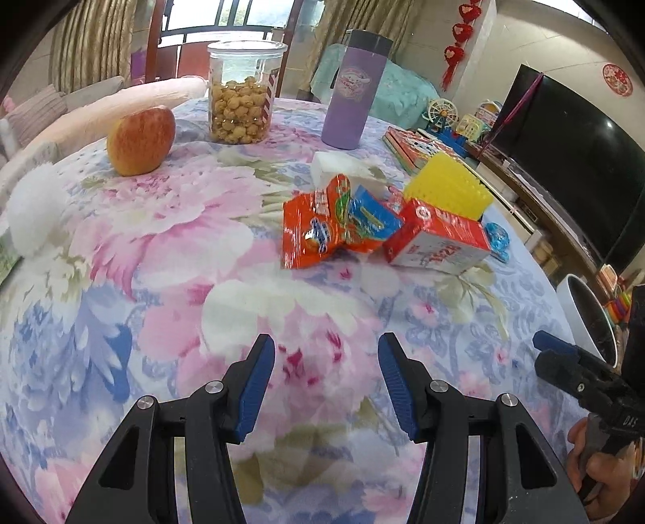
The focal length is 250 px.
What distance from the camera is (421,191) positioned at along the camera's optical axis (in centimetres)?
23.2

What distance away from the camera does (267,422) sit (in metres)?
0.111

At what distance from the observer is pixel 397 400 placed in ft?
0.276

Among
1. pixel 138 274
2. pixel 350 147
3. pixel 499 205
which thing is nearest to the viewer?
pixel 138 274

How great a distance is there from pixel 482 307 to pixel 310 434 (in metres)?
0.179

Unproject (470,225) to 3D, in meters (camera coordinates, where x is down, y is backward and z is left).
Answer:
(-0.043, -0.182, -0.121)

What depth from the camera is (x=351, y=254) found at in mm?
191

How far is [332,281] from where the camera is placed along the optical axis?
174 millimetres

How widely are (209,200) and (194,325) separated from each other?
4.77 inches

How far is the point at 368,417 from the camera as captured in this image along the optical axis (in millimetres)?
123

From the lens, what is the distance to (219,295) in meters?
0.147

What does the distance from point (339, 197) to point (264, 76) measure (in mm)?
225

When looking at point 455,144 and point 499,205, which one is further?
point 455,144

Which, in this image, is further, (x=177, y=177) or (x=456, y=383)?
(x=177, y=177)

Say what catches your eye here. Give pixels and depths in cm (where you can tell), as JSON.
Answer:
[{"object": "purple tumbler", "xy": [355, 88], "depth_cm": 27.1}, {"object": "yellow ribbed cup", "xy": [448, 189], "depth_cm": 21.0}, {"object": "floral tablecloth", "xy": [161, 282], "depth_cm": 14.1}, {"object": "apple", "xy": [141, 139], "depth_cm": 17.9}, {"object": "orange snack wrapper", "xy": [318, 225], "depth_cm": 17.6}, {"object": "white fluffy ball", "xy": [34, 210]}]

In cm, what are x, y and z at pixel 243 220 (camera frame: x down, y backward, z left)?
(-4.6, -19.2, 6.7)

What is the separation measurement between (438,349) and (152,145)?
331 millimetres

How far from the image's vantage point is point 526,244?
3.248 ft
